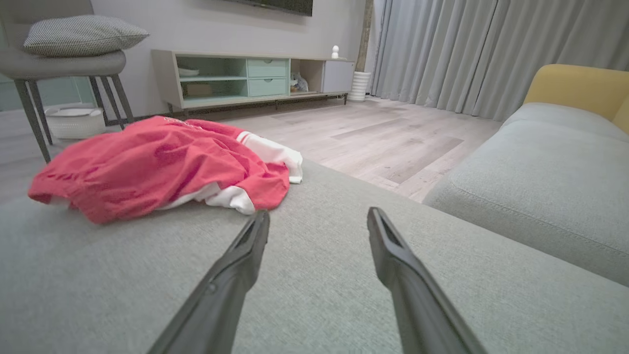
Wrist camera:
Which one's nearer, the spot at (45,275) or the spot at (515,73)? The spot at (45,275)
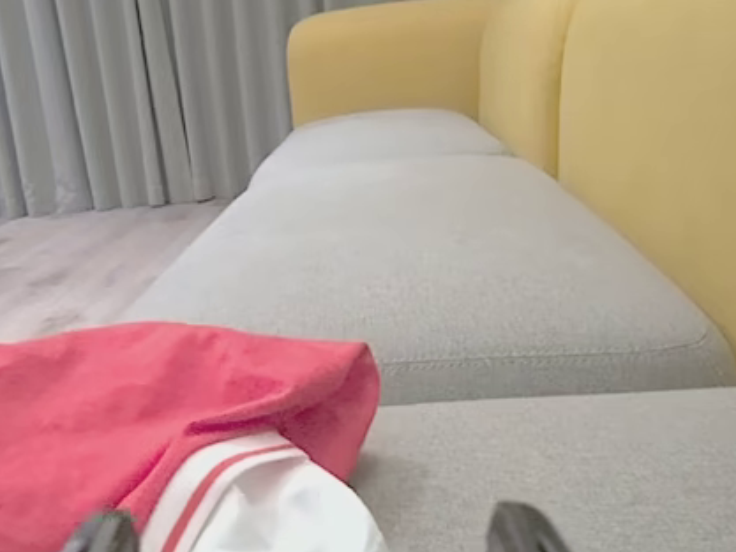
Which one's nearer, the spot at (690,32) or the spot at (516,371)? The spot at (516,371)
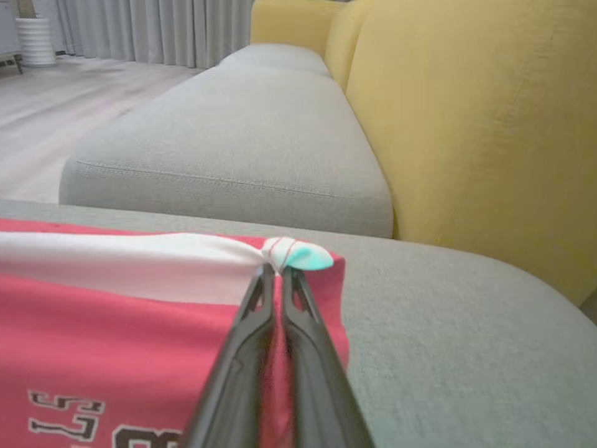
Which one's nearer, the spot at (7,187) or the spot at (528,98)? The spot at (528,98)
